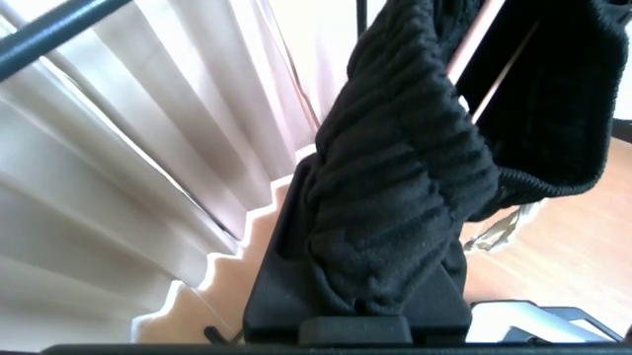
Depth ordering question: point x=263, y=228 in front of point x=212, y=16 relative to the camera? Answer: No.
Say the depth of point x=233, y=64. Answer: About 1.014 metres.
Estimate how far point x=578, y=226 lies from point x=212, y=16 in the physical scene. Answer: About 1.538 metres.
